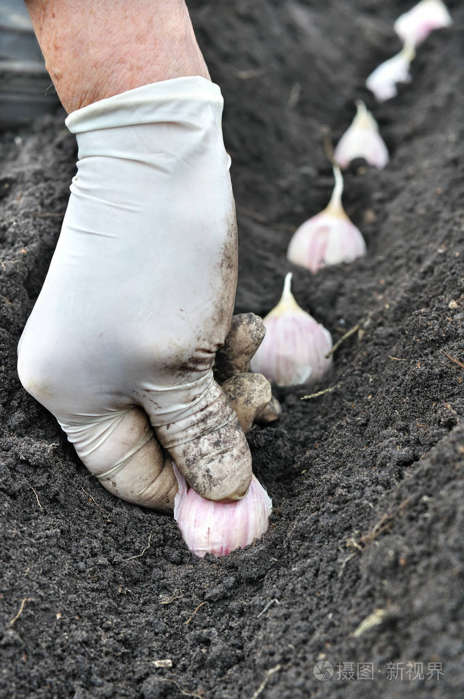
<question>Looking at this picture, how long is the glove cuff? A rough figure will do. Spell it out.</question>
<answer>six centimetres</answer>
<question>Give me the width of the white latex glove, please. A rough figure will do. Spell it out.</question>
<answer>eight centimetres</answer>
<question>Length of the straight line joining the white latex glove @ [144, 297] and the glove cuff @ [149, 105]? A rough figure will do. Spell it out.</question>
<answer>eight centimetres</answer>
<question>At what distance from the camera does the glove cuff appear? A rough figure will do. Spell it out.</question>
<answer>thirty-nine centimetres</answer>
